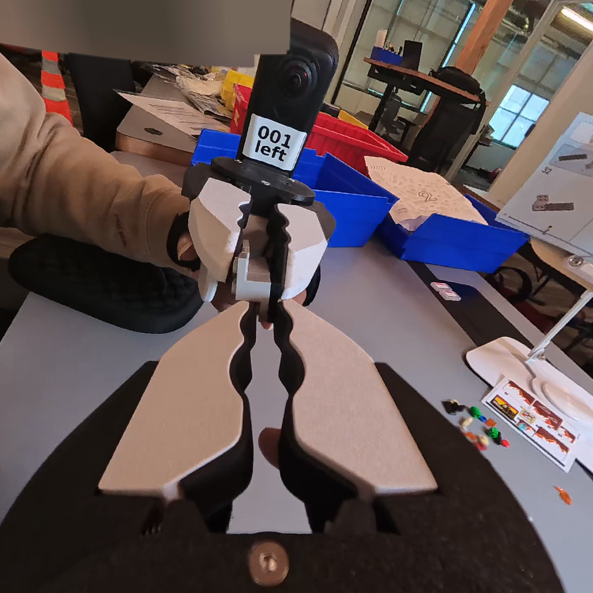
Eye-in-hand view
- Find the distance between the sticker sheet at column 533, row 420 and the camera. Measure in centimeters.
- 40.2 cm
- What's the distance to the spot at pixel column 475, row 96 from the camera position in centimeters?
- 307.6 cm
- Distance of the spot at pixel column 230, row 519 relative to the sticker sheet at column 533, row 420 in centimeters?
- 37.1 cm
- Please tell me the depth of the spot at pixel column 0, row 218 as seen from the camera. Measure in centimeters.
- 31.2 cm
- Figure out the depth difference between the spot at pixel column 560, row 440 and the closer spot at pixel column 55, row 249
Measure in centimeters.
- 6.4 cm
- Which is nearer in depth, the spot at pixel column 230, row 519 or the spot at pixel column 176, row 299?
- the spot at pixel column 230, row 519
